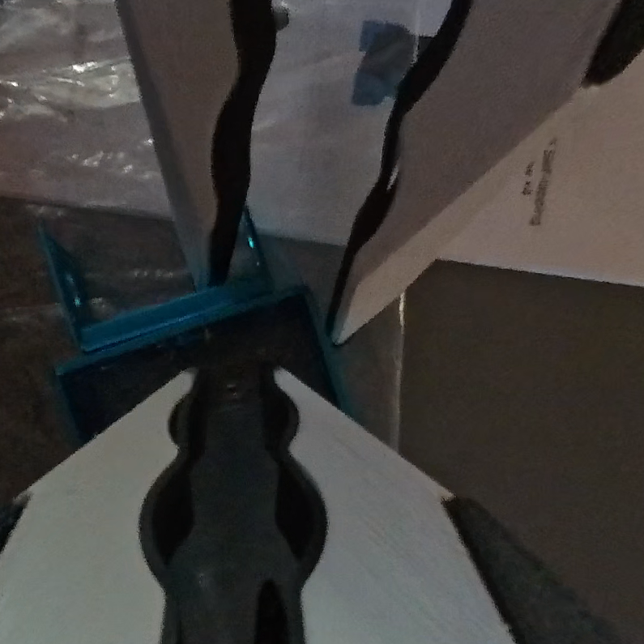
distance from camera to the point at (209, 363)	15 centimetres
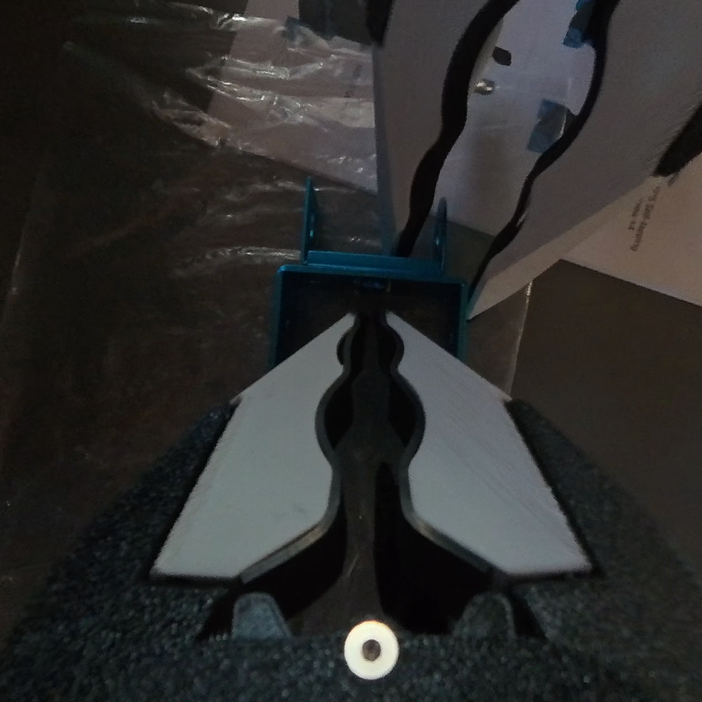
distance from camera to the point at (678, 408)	15 centimetres
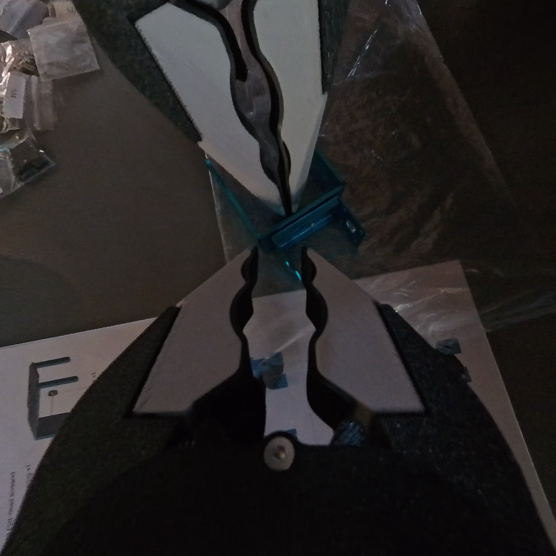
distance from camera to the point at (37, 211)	18 centimetres
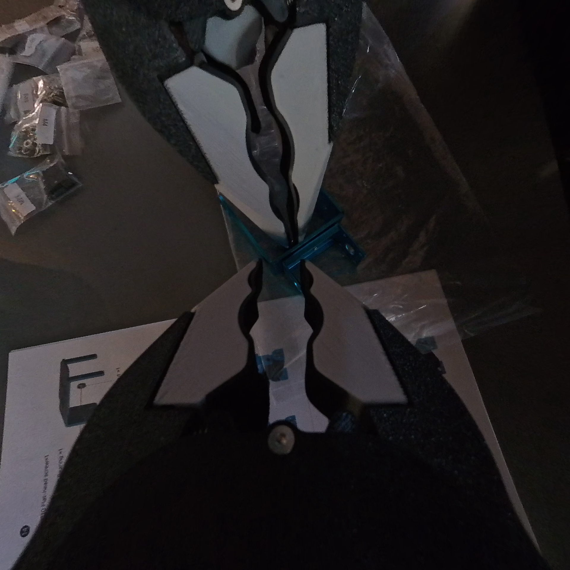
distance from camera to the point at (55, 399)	15 centimetres
